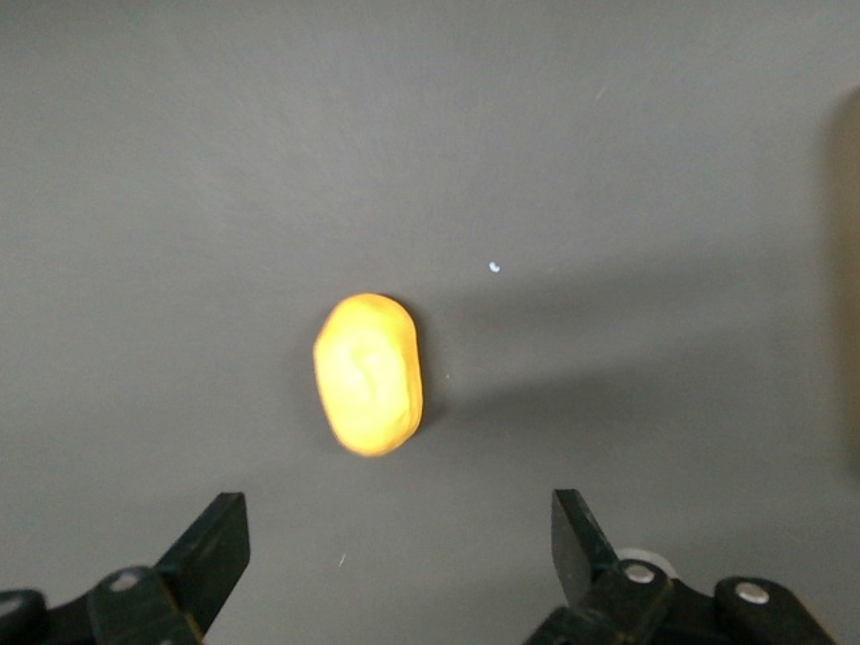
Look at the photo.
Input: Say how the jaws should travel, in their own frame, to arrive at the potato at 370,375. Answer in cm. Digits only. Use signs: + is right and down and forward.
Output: [-2.4, -2.7, 11.4]
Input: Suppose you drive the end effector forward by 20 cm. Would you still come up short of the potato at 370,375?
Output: no
